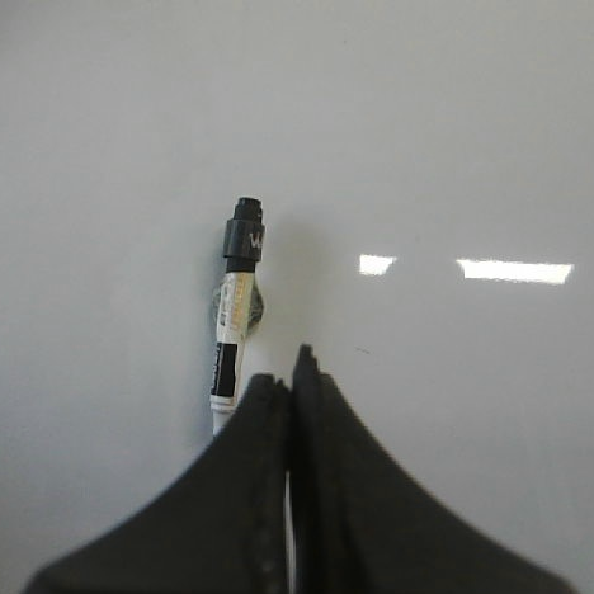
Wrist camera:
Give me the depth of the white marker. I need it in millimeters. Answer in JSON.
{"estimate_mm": 331}

